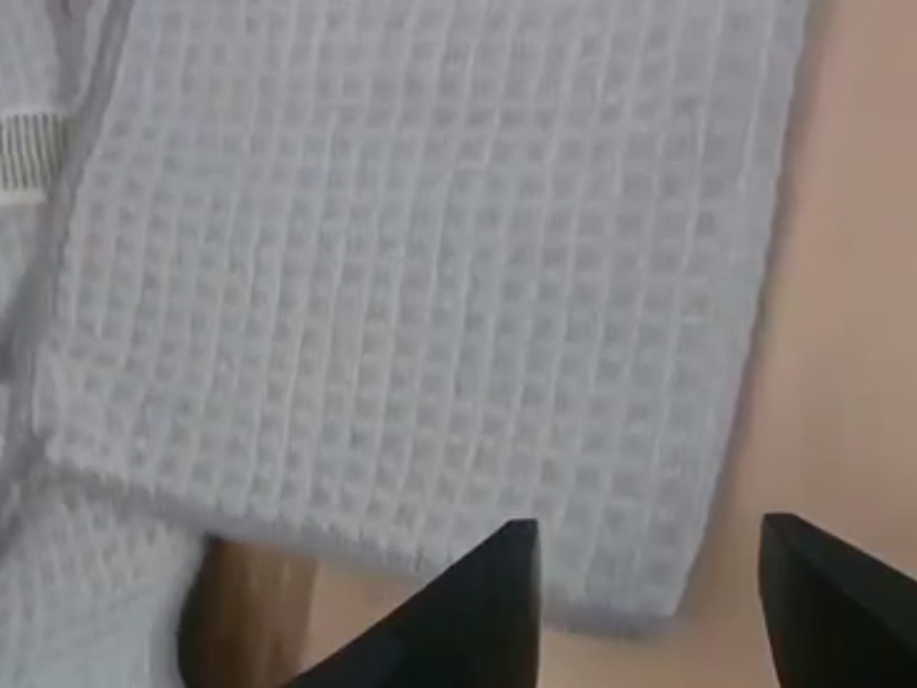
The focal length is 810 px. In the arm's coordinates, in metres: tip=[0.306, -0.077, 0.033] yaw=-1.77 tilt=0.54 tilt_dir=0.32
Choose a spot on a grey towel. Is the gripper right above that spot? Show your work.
Grey towel: pixel (382, 332)
Going straight down, the gripper lands at: (691, 538)
Gap right in the image ≈ -0.065 m
Gap up in the image ≈ 0.043 m
Image right, in the arm's axes = (cos(yaw), sin(yaw)) = (cos(-1.77), sin(-1.77)) = (-0.198, -0.980)
Image up, in the arm's axes = (-sin(yaw), cos(yaw)) = (0.980, -0.198)
Move = gap right × image right + gap up × image up = -0.065 × (-0.198, -0.980) + 0.043 × (0.980, -0.198) = (0.055, 0.055) m
New position = tip + move = (0.306, -0.077) + (0.055, 0.055) = (0.361, -0.022) m
Distance to move = √(0.055² + 0.055²) = 0.078 m
Lined up (within 0.02 m)? 0.078 ≥ 0.02, so no
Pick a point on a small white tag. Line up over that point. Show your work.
Small white tag: pixel (1, 150)
Going straight down, the gripper lands at: (691, 538)
Gap right in the image ≈ -0.176 m
Gap up in the image ≈ 0.099 m
Image right, in the arm's axes = (cos(yaw), sin(yaw)) = (cos(-1.77), sin(-1.77)) = (-0.198, -0.980)
Image up, in the arm's axes = (-sin(yaw), cos(yaw)) = (0.980, -0.198)
Move = gap right × image right + gap up × image up = -0.176 × (-0.198, -0.980) + 0.099 × (0.980, -0.198) = (0.132, 0.153) m
New position = tip + move = (0.306, -0.077) + (0.132, 0.153) = (0.438, 0.076) m
Distance to move = √(0.132² + 0.153²) = 0.202 m
Already lined up (within 0.02 m)? 0.202 ≥ 0.02, so no
